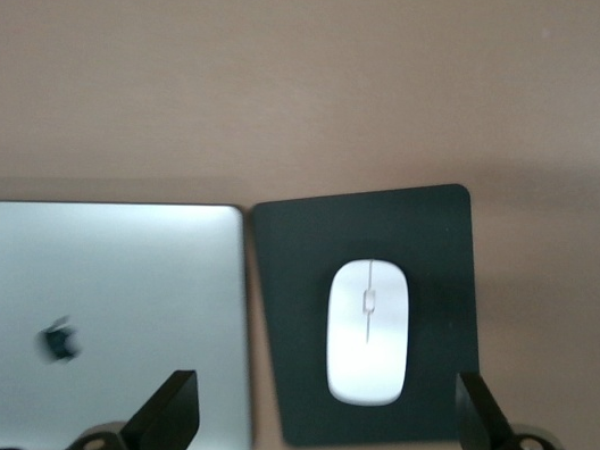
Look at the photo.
### the white mouse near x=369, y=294 or the laptop closer to fingers
the white mouse

